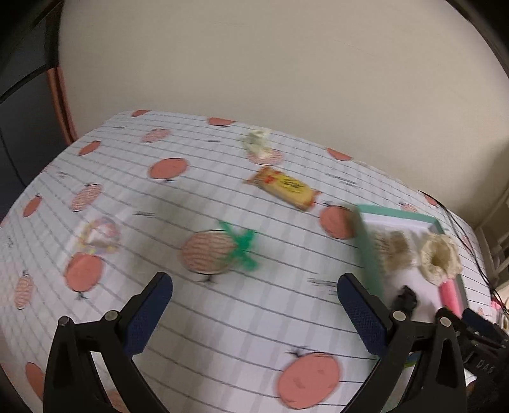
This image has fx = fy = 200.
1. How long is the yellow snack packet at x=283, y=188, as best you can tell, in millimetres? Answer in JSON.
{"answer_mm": 98}
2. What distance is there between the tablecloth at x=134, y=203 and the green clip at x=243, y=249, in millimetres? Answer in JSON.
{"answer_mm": 178}
